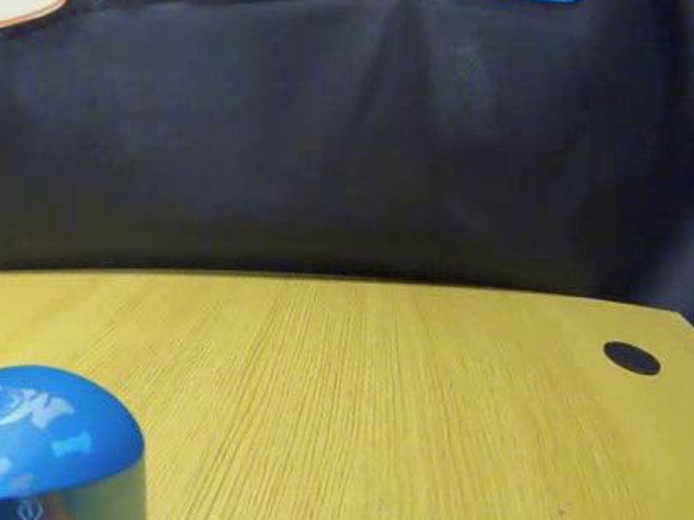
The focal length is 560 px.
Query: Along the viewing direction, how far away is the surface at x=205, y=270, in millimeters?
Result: Approx. 583 millimeters.
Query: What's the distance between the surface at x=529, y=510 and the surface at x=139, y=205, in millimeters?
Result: Approx. 499 millimeters.
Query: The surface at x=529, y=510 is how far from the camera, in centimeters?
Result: Approx. 23.3 centimeters.
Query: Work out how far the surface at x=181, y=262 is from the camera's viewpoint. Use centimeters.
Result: Approx. 58.6 centimeters.
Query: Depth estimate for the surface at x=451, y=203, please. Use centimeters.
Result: Approx. 55.7 centimeters.
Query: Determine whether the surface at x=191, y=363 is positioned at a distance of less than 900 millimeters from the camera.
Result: Yes.
